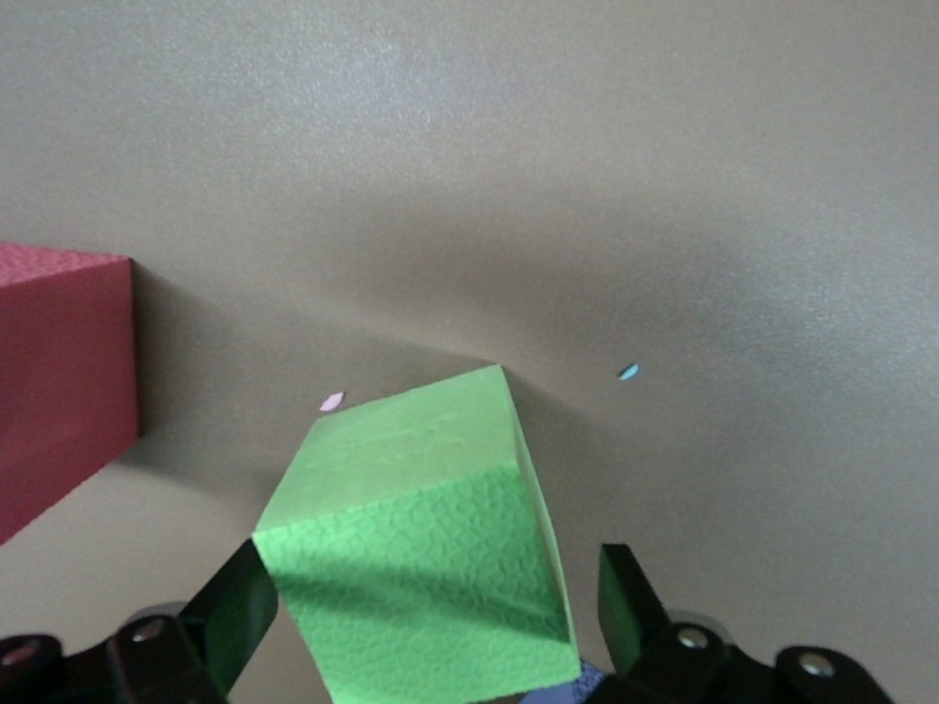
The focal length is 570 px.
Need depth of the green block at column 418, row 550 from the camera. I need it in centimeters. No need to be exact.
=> 12
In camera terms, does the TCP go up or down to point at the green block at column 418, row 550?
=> up
